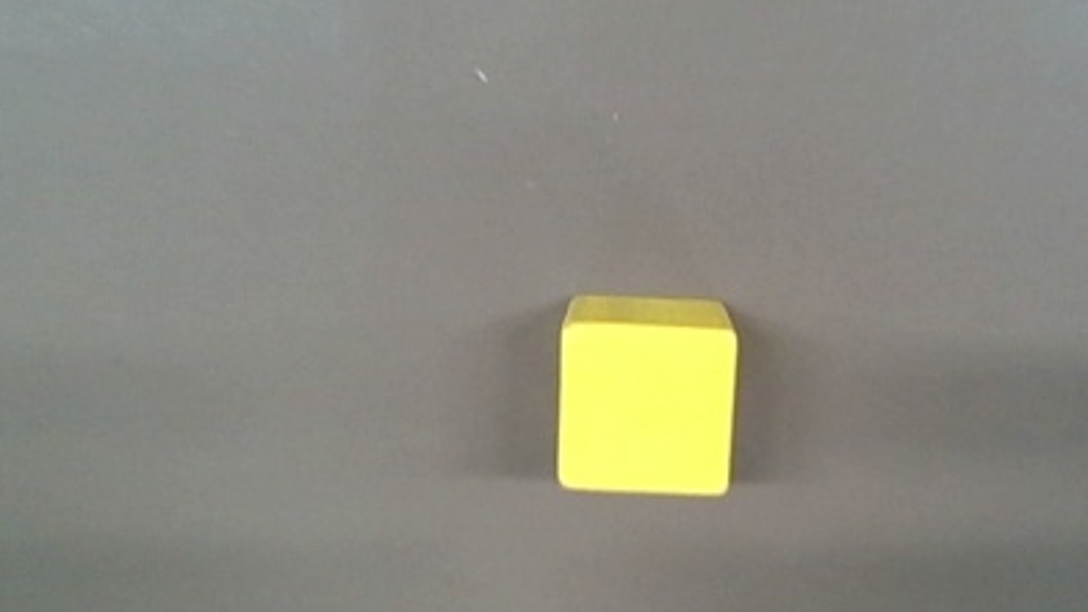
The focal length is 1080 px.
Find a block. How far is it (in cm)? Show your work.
Pixel: (643, 397)
Edge pixels: (556, 393), (739, 399)
Size in the image = sqrt((739 - 556)^2 + (399 - 393)^2) = 183 px
Real size: about 5.1 cm
Depth = focal length * real size / size in the image = 1080 * 5.1 / 183 = 30.1 cm
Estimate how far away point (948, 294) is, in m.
0.35
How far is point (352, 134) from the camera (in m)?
0.34
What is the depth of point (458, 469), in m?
0.36
